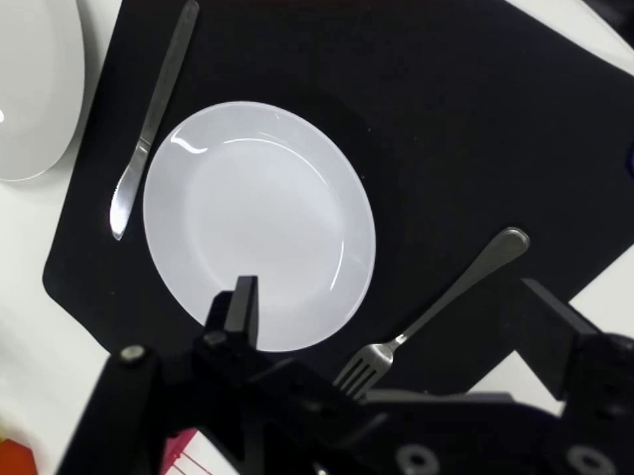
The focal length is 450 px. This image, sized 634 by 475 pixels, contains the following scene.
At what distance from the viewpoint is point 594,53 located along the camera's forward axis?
0.801ft

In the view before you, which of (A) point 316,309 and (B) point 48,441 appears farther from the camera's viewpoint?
(B) point 48,441

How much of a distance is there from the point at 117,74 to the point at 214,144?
4.13 inches

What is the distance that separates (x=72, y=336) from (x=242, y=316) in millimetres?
436

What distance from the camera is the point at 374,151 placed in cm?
29.9

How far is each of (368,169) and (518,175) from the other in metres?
0.090

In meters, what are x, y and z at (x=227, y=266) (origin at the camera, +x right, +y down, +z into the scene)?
(-0.073, 0.023, 0.362)

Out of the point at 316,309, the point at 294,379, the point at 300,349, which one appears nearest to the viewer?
the point at 294,379

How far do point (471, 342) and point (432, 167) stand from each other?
0.124m

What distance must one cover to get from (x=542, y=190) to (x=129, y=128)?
0.306m

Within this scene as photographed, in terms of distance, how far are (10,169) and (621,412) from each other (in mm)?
474

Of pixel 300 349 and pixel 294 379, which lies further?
pixel 300 349

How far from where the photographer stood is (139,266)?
0.406 m

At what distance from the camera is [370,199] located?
31.0 cm

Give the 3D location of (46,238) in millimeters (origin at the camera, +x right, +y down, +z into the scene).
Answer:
(-274, 1, 444)

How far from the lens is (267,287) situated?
354 millimetres

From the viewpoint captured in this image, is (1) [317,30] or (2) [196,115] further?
(2) [196,115]

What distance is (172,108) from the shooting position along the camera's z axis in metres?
0.343

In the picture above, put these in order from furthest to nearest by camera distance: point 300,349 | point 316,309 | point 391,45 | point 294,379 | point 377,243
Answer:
point 300,349 → point 316,309 → point 377,243 → point 391,45 → point 294,379

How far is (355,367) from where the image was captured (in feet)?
1.145

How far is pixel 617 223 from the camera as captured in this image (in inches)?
10.41

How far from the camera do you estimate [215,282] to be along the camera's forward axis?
0.370 m

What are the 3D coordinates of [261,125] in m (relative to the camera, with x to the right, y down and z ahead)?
(-0.038, -0.078, 0.311)
